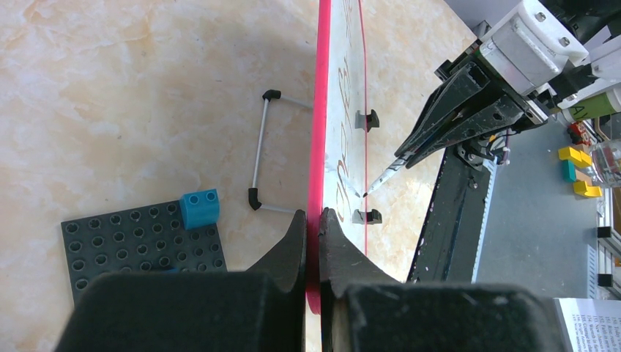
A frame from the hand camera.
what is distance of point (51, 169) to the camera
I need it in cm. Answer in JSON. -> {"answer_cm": 28.1}
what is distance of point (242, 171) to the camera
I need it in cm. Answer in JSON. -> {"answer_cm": 36.9}
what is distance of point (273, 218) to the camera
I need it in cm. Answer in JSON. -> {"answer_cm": 37.4}
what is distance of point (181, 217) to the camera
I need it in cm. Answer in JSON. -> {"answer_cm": 31.5}
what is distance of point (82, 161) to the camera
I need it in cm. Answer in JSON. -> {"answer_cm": 29.4}
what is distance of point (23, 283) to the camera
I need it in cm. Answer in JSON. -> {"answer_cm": 25.4}
